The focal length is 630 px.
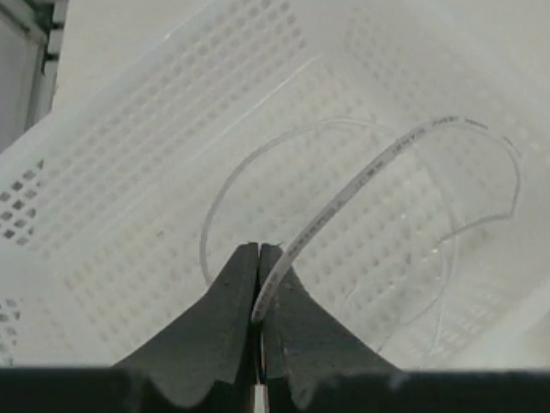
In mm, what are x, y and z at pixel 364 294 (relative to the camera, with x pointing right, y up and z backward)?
(57, -60, -428)

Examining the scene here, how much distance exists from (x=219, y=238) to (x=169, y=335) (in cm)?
36.9

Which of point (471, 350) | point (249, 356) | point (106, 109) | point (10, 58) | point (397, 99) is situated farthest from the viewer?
point (10, 58)

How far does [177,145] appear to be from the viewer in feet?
1.548

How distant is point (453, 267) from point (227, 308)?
34.6 cm

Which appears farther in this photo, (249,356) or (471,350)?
(471,350)

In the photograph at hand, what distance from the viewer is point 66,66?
1.696 ft

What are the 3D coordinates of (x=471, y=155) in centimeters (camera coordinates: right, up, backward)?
(12.5, 3.3, -41.0)

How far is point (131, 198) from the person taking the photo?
0.478 meters

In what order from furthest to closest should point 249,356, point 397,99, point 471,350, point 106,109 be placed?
point 397,99 > point 106,109 > point 471,350 > point 249,356

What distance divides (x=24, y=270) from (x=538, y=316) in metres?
0.337

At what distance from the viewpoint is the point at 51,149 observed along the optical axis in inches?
16.05

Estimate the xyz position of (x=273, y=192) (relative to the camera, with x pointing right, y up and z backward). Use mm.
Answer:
(-5, 10, -461)

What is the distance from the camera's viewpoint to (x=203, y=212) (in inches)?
18.42

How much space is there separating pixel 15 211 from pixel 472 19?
1.181 feet

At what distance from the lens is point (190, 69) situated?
42.6 cm

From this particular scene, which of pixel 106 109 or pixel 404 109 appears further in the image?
pixel 404 109

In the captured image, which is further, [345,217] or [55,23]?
[55,23]

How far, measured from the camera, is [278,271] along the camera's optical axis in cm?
12.4

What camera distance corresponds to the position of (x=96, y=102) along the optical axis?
0.399 m

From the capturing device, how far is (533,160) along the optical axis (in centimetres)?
36.0

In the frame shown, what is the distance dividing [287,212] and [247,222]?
1.19 inches
